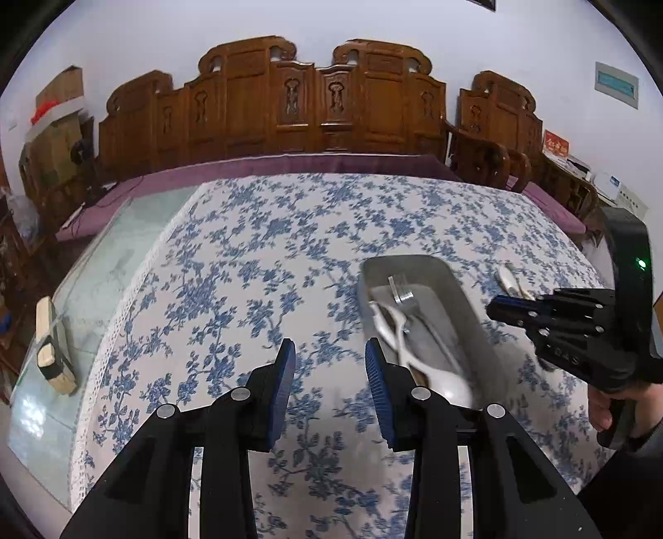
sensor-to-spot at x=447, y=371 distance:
25.8 cm
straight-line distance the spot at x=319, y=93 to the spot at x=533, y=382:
135.7 cm
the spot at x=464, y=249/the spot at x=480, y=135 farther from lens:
The spot at x=480, y=135
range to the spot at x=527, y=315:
16.0 cm
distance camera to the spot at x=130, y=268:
37.3 cm
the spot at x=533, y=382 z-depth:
23.6 cm
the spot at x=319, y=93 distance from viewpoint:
101.0 cm
